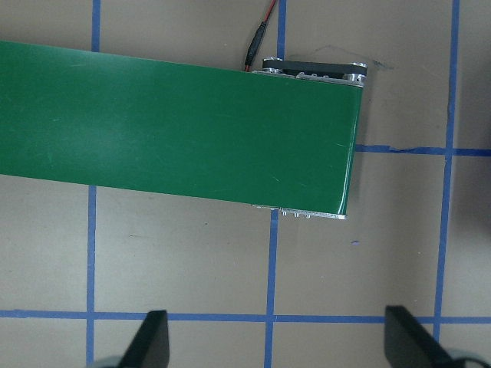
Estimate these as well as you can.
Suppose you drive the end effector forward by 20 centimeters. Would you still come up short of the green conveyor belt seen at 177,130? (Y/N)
Y.
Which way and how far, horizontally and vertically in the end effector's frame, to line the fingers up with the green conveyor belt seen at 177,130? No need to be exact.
Left: 9 centimeters and up: 10 centimeters.
